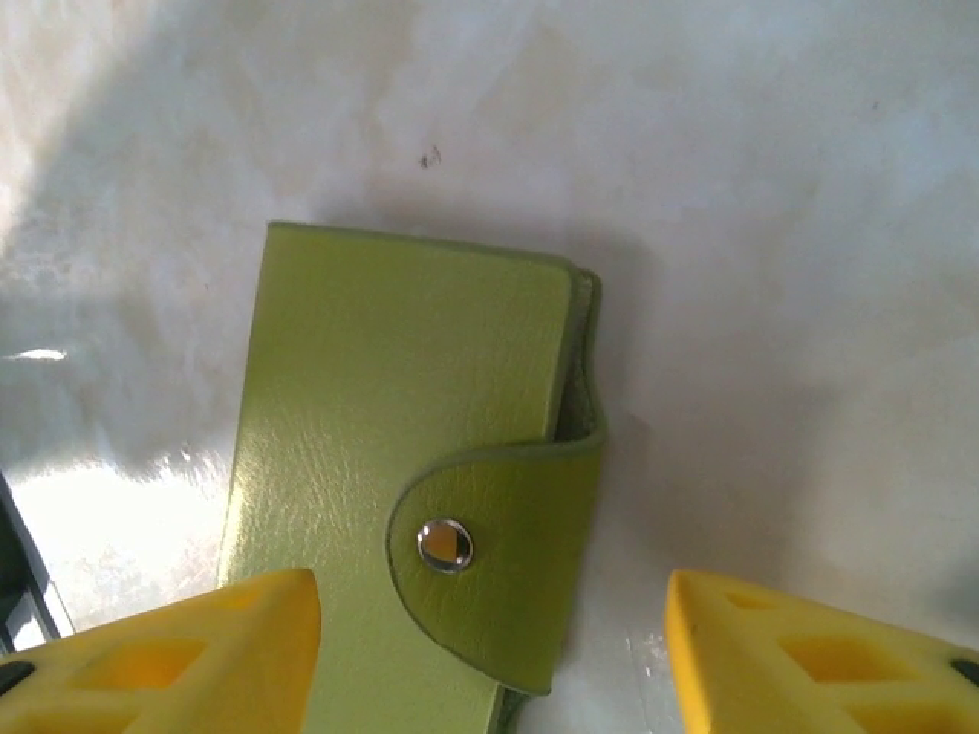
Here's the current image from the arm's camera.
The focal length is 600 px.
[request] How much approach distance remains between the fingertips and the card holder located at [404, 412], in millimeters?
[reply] 30 millimeters
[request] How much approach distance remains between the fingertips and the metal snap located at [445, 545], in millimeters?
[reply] 13 millimeters
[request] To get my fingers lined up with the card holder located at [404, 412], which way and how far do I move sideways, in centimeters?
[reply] left: 1.6 centimeters
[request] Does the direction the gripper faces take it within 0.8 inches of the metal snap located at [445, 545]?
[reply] yes
